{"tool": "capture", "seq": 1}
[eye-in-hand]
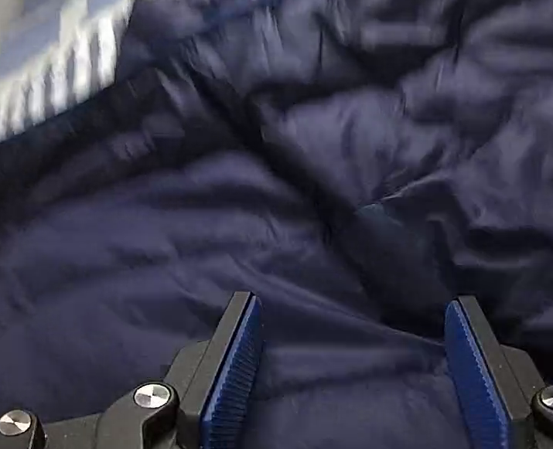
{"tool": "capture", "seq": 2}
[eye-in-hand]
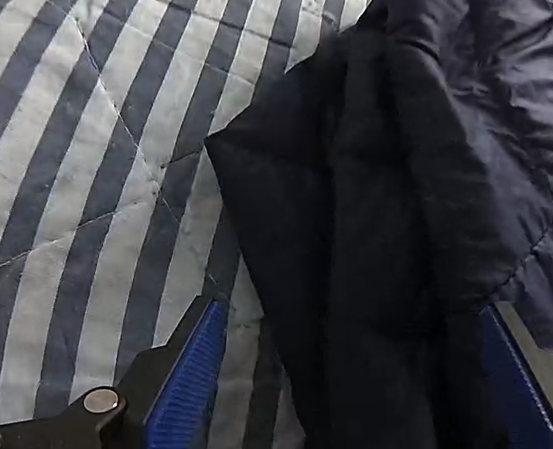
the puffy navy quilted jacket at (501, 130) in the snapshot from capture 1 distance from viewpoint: 5.7 inches.
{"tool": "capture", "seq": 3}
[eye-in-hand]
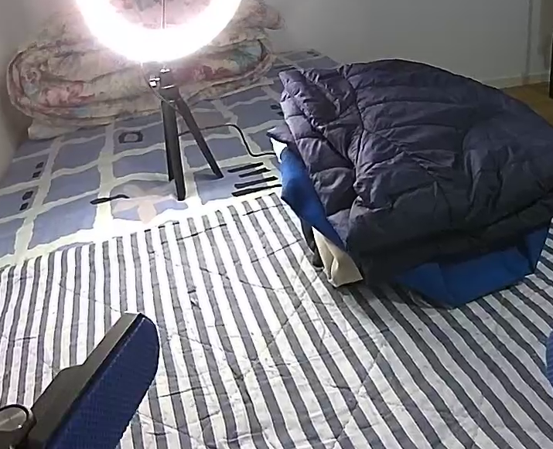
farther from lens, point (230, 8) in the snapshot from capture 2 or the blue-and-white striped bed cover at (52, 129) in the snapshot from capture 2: Point (230, 8) in the snapshot from capture 2.
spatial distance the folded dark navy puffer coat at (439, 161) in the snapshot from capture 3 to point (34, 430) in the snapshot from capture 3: 18.0 inches.
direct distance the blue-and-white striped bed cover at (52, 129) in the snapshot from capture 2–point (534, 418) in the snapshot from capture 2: 6.1 inches.
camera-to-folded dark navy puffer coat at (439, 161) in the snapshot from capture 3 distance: 18.4 inches.
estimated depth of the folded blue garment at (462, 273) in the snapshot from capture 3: 18.7 inches.
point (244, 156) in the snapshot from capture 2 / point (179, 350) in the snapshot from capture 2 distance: 3.6 inches.
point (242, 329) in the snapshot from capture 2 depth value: 6.4 inches.
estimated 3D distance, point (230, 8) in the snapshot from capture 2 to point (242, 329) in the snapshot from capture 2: 5.1 inches.
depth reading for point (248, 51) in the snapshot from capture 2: 7.4 inches.
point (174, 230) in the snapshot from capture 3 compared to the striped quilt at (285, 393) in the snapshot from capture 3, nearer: The striped quilt at (285, 393) in the snapshot from capture 3.
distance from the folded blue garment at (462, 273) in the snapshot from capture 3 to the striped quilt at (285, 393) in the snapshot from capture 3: 8.7 inches.
